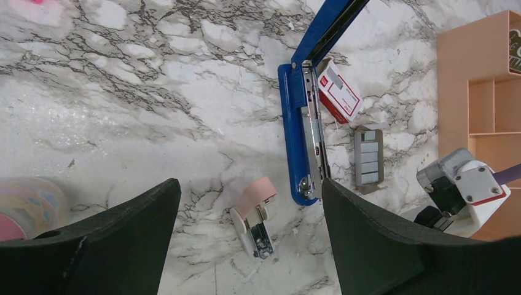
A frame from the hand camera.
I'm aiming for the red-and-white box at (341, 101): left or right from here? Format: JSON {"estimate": "right"}
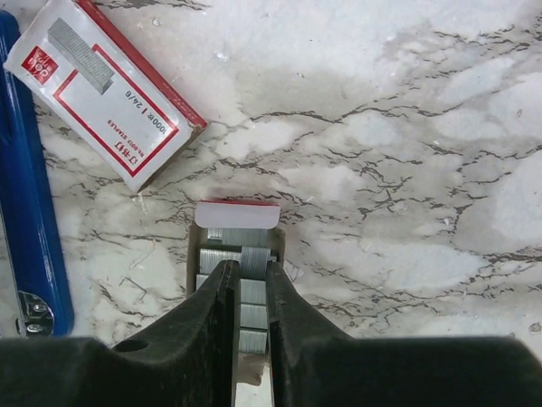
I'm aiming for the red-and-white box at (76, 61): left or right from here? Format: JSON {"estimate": "left"}
